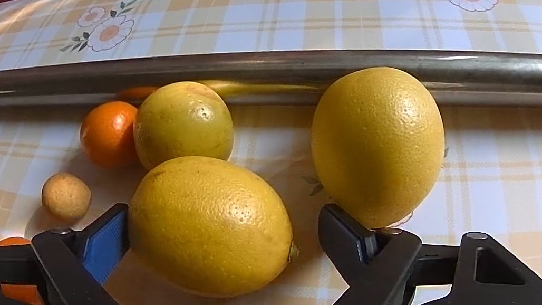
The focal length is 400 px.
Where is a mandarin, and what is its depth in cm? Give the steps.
Position in the image: (108, 134)
Endpoints: (108, 102), (108, 169)
Apparent span = 169 - 102 = 67 px
True span ≈ 3.4 cm
Depth = focal length · true span / apparent span = 400 · 3.4 / 67 = 20.3 cm
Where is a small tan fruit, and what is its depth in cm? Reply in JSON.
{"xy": [65, 196], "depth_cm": 18.3}
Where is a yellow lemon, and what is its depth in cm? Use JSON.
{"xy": [210, 225], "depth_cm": 12.6}
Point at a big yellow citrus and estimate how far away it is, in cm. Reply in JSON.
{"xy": [377, 144], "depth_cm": 13.1}
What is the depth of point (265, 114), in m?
0.21
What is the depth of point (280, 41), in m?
0.24
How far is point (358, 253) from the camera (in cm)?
9.2
